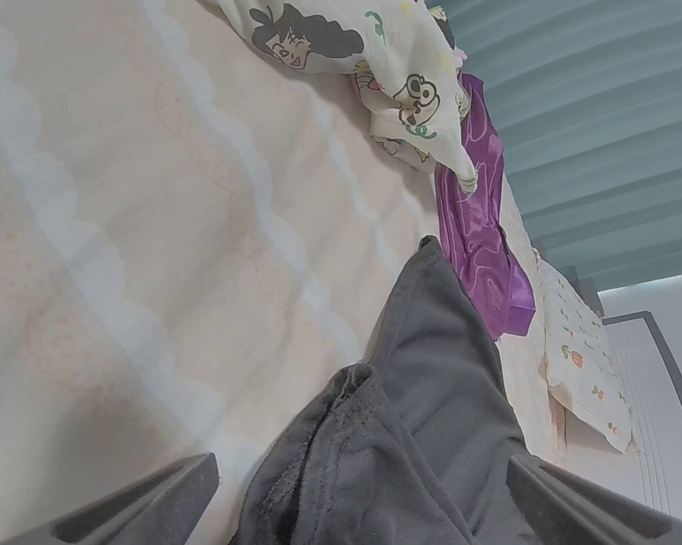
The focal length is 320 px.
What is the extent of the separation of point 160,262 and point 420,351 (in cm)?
16.0

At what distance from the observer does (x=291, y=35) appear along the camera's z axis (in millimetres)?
152

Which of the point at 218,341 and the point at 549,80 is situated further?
the point at 549,80

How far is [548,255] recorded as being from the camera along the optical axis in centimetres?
149.7

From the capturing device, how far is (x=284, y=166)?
154 millimetres

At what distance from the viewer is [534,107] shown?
120.2 centimetres

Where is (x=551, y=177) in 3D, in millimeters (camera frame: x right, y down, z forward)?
(977, -471, 1302)

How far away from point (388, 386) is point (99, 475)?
135mm

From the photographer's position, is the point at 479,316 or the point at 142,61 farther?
the point at 479,316

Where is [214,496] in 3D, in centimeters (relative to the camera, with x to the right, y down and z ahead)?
(-4.2, 7.0, 8.3)

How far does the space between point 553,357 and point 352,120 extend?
29.73 inches

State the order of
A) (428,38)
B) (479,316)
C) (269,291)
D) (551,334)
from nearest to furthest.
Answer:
1. (269,291)
2. (428,38)
3. (479,316)
4. (551,334)

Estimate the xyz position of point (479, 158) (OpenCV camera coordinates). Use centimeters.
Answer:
(15.5, -13.2, 33.6)

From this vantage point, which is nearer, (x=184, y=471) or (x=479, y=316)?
(x=184, y=471)

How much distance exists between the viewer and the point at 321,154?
0.598 feet

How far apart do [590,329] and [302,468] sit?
1.240 metres

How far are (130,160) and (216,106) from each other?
0.052 metres

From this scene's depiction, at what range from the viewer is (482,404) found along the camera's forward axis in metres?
0.261

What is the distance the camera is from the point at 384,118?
220 millimetres

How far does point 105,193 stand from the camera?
0.286 feet

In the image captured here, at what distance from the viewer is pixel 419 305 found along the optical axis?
0.689ft

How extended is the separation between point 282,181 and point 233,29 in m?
0.098

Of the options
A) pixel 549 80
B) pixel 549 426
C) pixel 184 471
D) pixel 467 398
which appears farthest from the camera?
pixel 549 80
